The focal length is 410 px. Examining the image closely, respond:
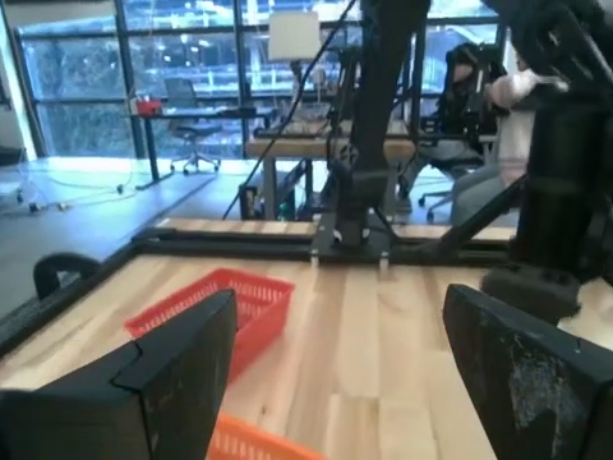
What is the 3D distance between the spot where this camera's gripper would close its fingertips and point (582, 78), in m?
0.260

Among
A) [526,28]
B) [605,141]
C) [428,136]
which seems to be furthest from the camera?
[428,136]

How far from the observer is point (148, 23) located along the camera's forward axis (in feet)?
14.737

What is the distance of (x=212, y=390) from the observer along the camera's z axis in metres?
0.086

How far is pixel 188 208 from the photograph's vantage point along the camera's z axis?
380.1 centimetres

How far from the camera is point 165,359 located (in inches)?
2.61

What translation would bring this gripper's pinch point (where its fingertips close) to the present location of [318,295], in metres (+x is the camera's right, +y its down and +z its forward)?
(0.006, 0.070, 0.456)

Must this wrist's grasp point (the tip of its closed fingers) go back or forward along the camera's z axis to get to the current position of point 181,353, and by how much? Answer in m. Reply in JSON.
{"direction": "back", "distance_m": 0.040}

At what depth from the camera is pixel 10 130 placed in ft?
15.746

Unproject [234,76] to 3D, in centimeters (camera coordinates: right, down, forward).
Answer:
(-79.6, -169.4, 456.7)

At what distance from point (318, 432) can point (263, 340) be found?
0.126 metres

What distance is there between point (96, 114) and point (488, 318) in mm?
5625

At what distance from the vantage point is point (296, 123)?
235.8 cm

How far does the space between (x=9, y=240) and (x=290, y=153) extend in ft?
8.685

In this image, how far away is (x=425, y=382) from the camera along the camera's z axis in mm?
398

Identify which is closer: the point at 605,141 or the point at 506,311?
the point at 506,311

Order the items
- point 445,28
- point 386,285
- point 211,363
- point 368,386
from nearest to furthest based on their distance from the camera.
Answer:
point 211,363 → point 368,386 → point 386,285 → point 445,28

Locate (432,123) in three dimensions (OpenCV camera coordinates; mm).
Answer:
(848, -718, 2788)

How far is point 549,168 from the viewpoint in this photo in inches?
11.66

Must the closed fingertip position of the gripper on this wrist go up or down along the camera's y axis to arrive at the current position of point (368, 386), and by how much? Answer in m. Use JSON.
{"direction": "down", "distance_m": 0.131}

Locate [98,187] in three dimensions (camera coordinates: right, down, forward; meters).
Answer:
(-2.271, -0.467, 4.515)

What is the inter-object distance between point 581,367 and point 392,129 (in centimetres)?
218.1

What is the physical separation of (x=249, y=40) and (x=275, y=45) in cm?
269.9

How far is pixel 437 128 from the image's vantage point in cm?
277.4

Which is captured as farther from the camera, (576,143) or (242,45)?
(242,45)

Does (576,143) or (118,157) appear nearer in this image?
(576,143)

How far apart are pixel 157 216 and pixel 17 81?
2.806 metres
